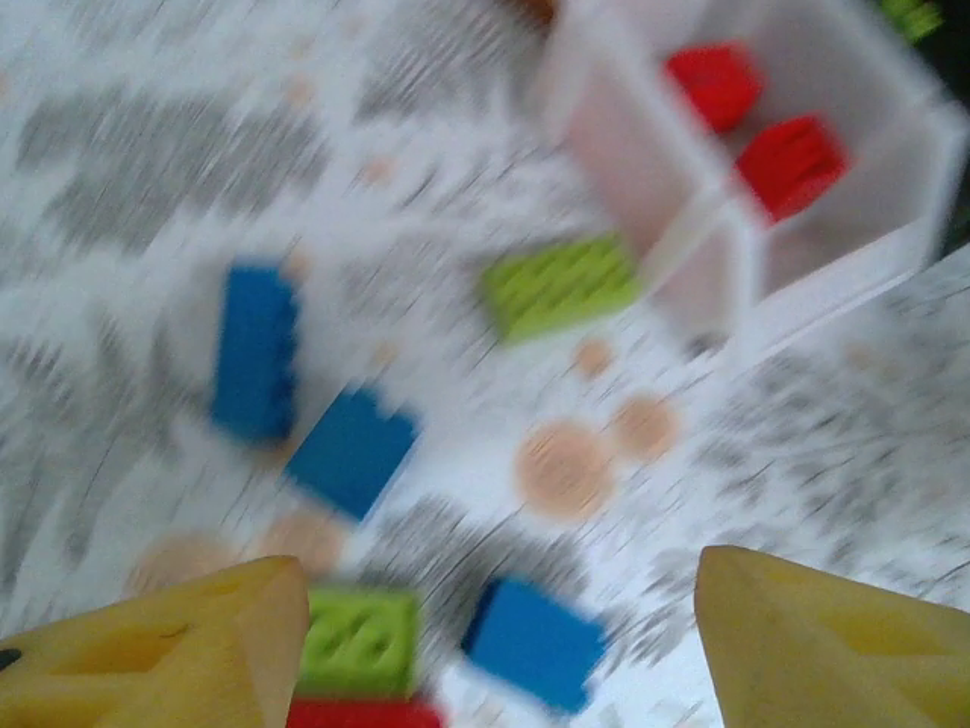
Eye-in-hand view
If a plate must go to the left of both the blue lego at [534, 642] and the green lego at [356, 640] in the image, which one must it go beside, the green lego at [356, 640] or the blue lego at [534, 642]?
The green lego.
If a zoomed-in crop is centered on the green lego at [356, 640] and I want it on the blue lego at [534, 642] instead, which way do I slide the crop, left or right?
Right.
